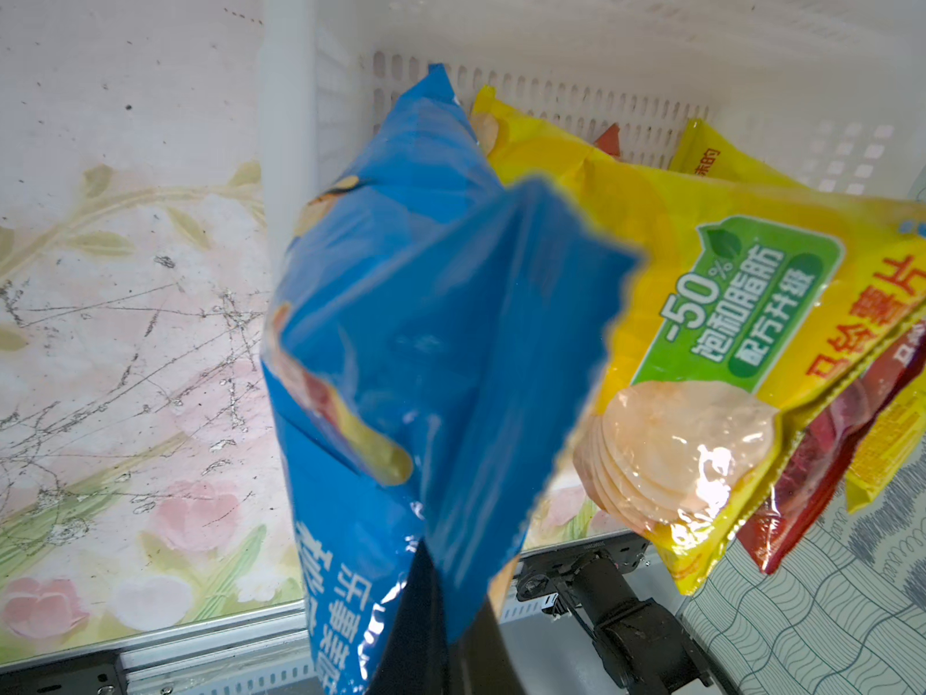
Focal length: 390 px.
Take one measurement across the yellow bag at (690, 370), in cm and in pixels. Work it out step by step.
Actual size ≈ 13.0 cm
Edge pixels: (649, 539), (736, 184)
Apparent size = √((736 - 649)² + (539 - 184)²) = 366 px
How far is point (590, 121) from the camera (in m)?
0.260
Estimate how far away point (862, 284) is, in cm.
10.9
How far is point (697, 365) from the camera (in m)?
0.131
